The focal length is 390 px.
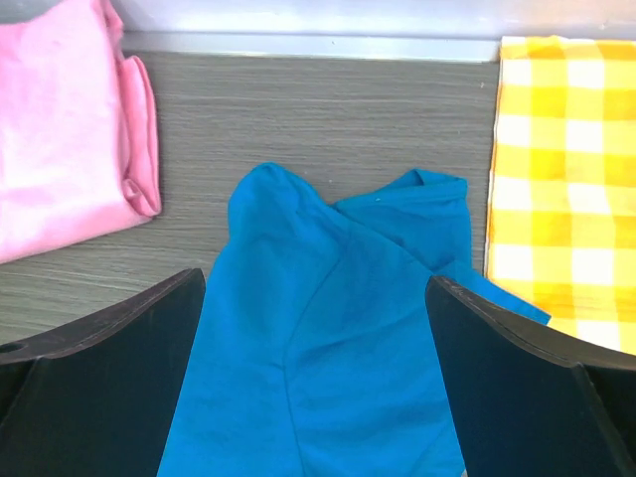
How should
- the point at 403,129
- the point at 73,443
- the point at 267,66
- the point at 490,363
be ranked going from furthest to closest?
the point at 267,66, the point at 403,129, the point at 490,363, the point at 73,443

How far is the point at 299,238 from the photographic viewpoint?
0.285m

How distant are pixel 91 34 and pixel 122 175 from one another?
0.128 metres

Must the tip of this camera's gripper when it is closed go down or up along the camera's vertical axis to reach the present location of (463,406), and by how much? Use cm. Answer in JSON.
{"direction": "down", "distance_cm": 3.1}

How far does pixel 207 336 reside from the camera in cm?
27.4

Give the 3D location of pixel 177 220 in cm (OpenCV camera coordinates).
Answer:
(-11.3, -1.4, 30.9)

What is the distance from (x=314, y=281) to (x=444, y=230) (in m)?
0.100

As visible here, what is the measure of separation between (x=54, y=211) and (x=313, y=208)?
0.192 metres

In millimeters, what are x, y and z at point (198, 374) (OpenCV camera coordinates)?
(-86, 96, 273)

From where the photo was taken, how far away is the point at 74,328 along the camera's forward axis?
0.291 feet

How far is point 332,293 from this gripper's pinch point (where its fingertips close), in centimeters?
12.9

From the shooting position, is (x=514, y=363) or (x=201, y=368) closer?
(x=514, y=363)

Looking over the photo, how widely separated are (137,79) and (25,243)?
0.514ft

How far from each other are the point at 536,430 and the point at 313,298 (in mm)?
207

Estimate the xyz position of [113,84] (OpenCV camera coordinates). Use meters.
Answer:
(-0.163, -0.121, 0.305)

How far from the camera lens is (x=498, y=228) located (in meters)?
0.280

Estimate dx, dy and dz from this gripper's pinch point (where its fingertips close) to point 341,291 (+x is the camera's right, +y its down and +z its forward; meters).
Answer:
(0.018, 0.020, 0.126)

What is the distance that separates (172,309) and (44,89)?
30.0 centimetres

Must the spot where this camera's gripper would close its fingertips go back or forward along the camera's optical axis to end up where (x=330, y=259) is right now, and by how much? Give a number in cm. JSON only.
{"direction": "forward", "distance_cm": 13.0}

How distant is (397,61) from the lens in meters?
0.322

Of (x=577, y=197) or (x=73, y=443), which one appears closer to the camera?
(x=73, y=443)

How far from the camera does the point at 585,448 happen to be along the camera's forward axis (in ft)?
0.211

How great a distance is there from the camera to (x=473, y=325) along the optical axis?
10.4 centimetres

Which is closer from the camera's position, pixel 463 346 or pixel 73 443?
pixel 73 443

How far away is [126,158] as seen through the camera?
0.298 meters

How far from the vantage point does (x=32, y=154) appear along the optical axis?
302mm

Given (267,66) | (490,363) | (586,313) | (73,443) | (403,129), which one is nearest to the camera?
(73,443)
